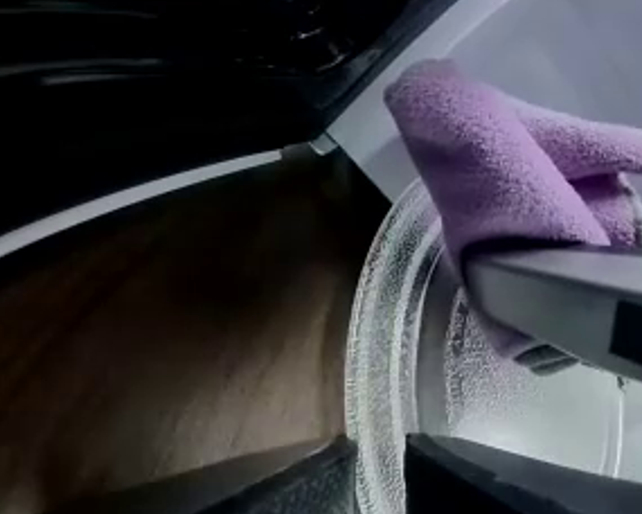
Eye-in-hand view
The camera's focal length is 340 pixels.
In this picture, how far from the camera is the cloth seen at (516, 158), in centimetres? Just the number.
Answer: 8.6
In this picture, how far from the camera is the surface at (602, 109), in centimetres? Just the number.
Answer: 29.0
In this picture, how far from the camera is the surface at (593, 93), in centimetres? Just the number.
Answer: 28.8
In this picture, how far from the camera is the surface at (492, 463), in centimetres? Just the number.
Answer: 6.9
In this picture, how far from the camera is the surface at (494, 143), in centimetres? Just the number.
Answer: 8.5
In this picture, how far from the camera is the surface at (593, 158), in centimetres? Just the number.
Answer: 8.7
